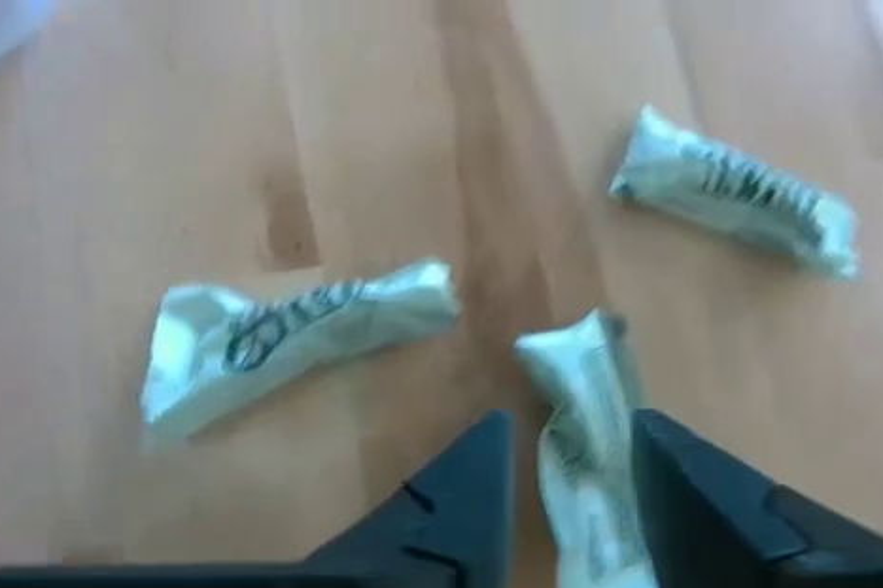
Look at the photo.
What horizontal-and-vertical displacement aligns the gripper with the green-and-white wrapper near column 575, row 358? left 1 millimetre / up 11 millimetres
Ignoring left-right and up-down, how far ahead of the fingers along the approach axis is the green-and-white wrapper near column 575, row 358? about 12 millimetres
